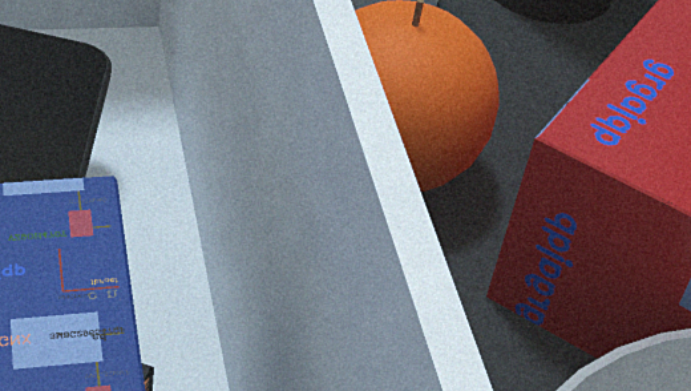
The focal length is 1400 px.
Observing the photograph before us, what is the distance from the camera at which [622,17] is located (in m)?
0.611

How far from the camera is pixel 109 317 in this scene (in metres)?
0.306

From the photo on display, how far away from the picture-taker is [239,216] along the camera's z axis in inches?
15.69

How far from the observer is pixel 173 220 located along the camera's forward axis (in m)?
0.480

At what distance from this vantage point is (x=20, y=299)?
306 millimetres

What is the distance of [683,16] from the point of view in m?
0.487

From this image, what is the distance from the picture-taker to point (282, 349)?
13.75 inches

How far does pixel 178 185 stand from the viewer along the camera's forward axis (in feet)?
1.617
